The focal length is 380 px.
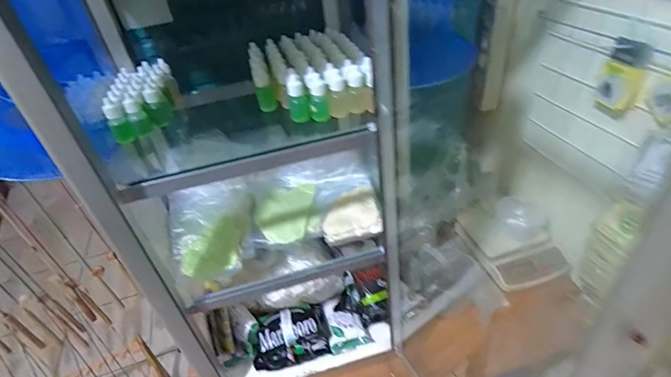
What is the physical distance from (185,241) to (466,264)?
52.8cm

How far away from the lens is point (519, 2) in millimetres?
721

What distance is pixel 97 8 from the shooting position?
0.47 meters

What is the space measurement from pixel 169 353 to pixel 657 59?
1.82 meters

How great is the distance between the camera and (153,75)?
0.53 meters

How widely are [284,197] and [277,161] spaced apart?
202 millimetres

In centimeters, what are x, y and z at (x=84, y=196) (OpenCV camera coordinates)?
(-70.4, 2.1, 108.0)

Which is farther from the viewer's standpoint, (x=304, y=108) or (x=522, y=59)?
(x=522, y=59)

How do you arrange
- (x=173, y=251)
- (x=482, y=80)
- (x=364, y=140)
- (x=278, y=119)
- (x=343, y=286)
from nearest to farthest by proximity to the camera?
(x=364, y=140), (x=173, y=251), (x=278, y=119), (x=343, y=286), (x=482, y=80)

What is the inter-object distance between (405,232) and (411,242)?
0.02 meters

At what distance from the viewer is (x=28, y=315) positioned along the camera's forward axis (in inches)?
46.38

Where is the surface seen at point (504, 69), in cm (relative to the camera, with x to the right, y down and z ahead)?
(35.1, -24.8, 80.1)

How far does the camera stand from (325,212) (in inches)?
24.76

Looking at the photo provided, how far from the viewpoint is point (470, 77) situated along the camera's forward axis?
2.724 feet

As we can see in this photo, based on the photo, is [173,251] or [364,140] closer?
[364,140]

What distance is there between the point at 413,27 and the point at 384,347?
0.54 metres

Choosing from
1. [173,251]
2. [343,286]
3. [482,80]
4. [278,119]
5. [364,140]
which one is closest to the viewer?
[364,140]

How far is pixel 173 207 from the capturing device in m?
0.62

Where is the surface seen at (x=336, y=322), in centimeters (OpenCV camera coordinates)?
(0.1, 24.7, 70.9)

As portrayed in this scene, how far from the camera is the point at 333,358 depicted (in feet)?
2.22

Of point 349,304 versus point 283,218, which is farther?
point 349,304

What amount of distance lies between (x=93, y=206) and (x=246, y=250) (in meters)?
0.78

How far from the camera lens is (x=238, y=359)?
673mm
